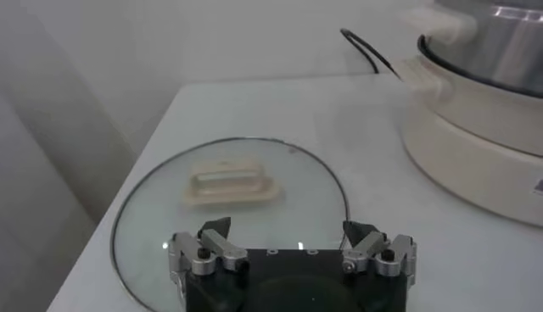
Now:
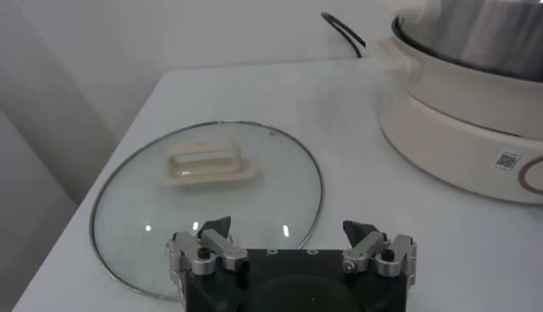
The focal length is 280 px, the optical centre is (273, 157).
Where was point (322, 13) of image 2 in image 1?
[342, 30]
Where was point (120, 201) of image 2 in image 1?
[140, 219]
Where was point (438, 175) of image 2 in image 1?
[467, 197]
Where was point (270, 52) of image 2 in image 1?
[287, 67]
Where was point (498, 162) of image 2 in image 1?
[536, 187]
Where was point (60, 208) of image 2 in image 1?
[74, 219]
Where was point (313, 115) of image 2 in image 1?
[333, 132]
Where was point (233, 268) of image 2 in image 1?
on the gripper
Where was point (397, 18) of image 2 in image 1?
[422, 37]
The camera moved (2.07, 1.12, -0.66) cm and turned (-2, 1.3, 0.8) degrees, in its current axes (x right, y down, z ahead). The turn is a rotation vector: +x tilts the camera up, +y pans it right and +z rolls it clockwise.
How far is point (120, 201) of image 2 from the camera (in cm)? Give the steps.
Same point in image 1: (140, 219)
Lens distortion: small
Corrected for the turn = (140, 219) rotated by (2, -1.3, -0.8) degrees = (134, 211)
Shift in x = 134 - 120 = 14 px
Pixels from centre = 134 - 273 = -139 px
Depth = (focal length · move right - pixels from centre · move ahead) / shift = (280 · 2.07 - (-139) · (-0.66)) / 14 = (579.6 - 91.74) / 14 = 487.86 / 14 = 34.8 cm
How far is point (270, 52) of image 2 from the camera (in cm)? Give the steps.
Same point in image 1: (287, 67)
Lens distortion: small
Corrected for the turn = (287, 67) rotated by (2, -1.3, -0.8) degrees = (279, 56)
Shift in x = 279 - 270 = 9 px, too small to triangulate
Estimated depth ≈ 63.2 cm
